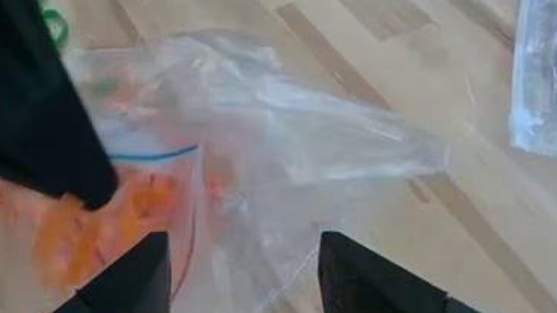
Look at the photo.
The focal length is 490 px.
<question>Report the depth value at the spot at (396, 306). Answer in cm. A rough figure will do. Leave out the unit.</question>
<answer>8</answer>
<question>Find the depth of the spot at (417, 197). Answer in cm. A rough figure will do. Leave out the unit.</question>
<answer>26</answer>
<question>Estimate how far from the lens the spot at (137, 35) is. Answer in cm. A rough figure will do. Leave out the unit.</question>
<answer>30</answer>
